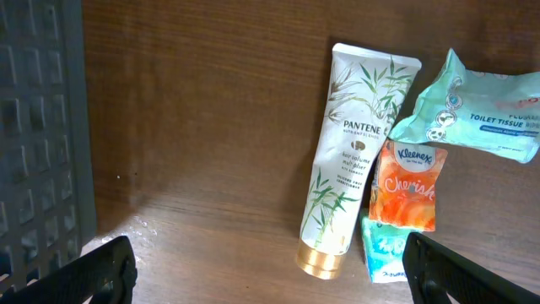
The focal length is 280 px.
If you cut out the Pantene tube and the green packet located at 477,109 and pasted them in a row reversing their left-to-right order, which would be leftmost, the Pantene tube or the green packet located at 477,109?
the green packet
With a barrier placed midway between the Pantene tube and the green packet located at 477,109, which side of it in the image, right or left, would the arm reach to grab the green packet located at 477,109?
right
Pushing it away from the image centre, which direction does the orange tissue pack go: left or right?
right
If the photo were rotated a quarter turn counterclockwise, would the orange tissue pack end up nearer the top or bottom?
top
